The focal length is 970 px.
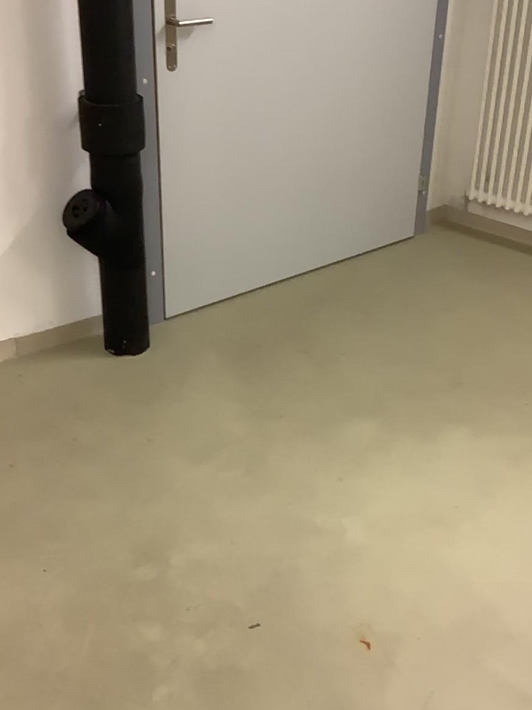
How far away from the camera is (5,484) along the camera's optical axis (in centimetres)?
256

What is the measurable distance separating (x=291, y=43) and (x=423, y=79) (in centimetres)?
88

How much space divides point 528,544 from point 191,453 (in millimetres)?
938

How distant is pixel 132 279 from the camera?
312cm

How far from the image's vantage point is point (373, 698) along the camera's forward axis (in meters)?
1.95

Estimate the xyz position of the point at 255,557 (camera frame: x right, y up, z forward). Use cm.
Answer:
(-3, -49, 233)

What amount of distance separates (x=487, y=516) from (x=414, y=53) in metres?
2.11

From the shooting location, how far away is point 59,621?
2.12 m

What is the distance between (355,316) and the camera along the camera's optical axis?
11.5ft

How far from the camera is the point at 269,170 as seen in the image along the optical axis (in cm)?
356

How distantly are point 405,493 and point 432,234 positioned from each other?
2.00 m

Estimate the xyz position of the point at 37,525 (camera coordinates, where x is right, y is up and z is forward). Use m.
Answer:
(-0.57, -0.42, 2.42)

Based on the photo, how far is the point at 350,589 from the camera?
224 centimetres

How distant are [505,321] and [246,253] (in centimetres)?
99

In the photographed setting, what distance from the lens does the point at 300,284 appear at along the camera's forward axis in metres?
3.75

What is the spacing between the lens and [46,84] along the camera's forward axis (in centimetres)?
290

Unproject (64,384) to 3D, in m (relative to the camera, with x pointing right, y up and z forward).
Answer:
(-0.63, -0.09, 3.03)
